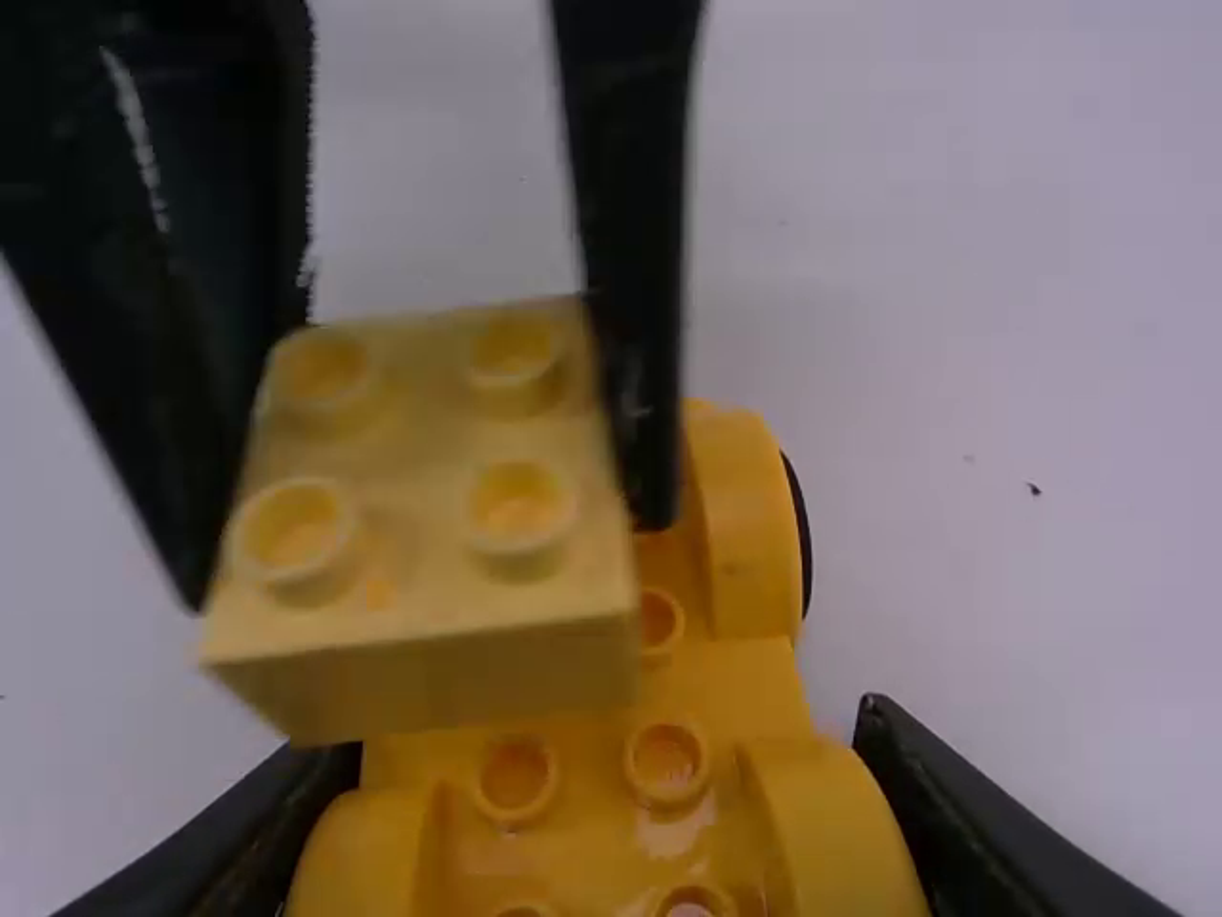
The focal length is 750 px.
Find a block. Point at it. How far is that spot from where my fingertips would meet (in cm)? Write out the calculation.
Where the fingertips would meet: at (618, 742), depth ≈ 9.5 cm
Block: at (426, 572), depth ≈ 5.9 cm
Ahead = object depth - fingertip depth = 5.9 - 9.5 = -3.6 cm
Right of the fingertips ≈ -1.5 cm
Down from the fingertips ≈ -2.7 cm
Distance = sqrt(ahead^2 + right^2 + down^2) = sqrt((-3.6)^2 + (-1.5)^2 + (-2.7)^2) = 4.7 cm
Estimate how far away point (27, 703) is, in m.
0.11
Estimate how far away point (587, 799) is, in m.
0.08
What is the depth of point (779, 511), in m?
0.09
